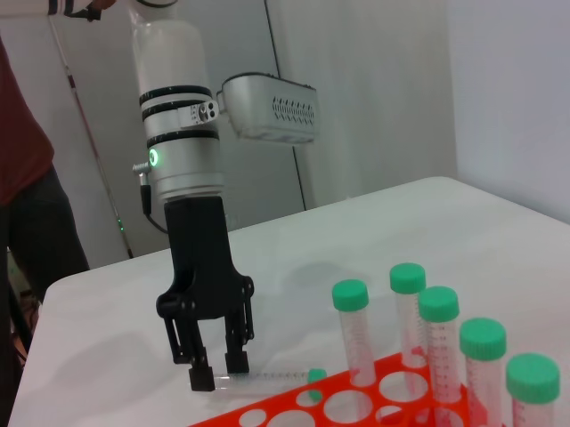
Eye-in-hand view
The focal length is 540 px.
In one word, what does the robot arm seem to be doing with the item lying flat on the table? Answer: Grasping
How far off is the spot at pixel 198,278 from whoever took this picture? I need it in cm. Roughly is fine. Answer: 40
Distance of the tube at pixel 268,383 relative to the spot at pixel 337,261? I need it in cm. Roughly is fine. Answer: 22
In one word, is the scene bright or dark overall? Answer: Bright
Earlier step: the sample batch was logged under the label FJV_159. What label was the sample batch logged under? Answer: FJV_159
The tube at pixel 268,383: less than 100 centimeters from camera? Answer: yes
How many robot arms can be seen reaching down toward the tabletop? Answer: Just one
